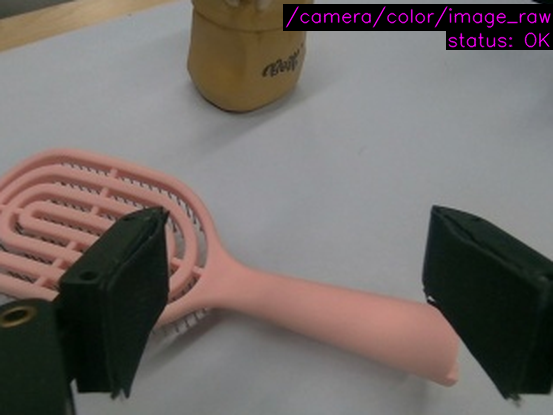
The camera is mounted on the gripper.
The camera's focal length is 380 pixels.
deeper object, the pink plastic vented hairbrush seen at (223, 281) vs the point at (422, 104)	the point at (422, 104)
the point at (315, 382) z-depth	16.5 cm
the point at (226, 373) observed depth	16.2 cm
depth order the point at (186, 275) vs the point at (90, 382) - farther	the point at (186, 275)
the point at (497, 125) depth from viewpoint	29.7 cm
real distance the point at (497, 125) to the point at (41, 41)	37.0 cm
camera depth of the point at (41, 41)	30.1 cm
